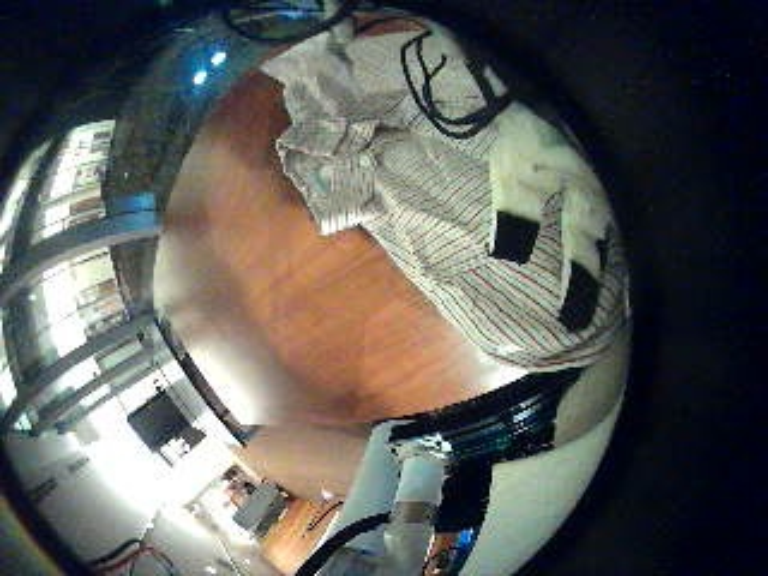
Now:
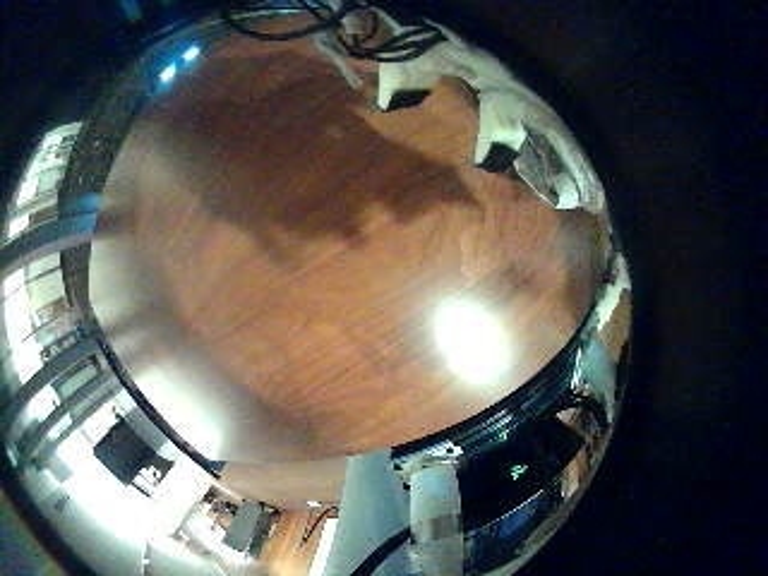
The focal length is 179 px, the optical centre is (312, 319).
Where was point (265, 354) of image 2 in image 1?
[293, 334]
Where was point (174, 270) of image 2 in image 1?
[235, 275]
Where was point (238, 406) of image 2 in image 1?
[272, 372]
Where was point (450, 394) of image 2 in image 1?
[420, 380]
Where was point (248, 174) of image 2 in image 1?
[283, 220]
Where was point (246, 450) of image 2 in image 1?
[272, 412]
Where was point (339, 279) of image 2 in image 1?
[337, 290]
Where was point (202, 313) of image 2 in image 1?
[254, 304]
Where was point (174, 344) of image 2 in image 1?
[230, 324]
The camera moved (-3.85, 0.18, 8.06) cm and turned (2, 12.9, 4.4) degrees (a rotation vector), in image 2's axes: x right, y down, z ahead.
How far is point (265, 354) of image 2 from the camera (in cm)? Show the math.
In image 1: (293, 334)
Lens distortion: small
Corrected for the turn = (293, 334) rotated by (-2, -12.9, -4.4) degrees = (252, 344)
Parallax in x = 252 - 265 = -13 px
Pixels from centre = 252 - 312 = -60 px
Depth = (focal length * move right - pixels from centre * move ahead) / parallax = (179 * (-3.85) - (-60) * 8.06) / (-13) = (-689.15 - (-483.6)) / (-13) = -205.55 / (-13) = 15.8 cm
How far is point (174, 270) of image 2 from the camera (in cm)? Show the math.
In image 1: (235, 275)
Lens distortion: too large to triangulate
Estimated depth: about 15.6 cm
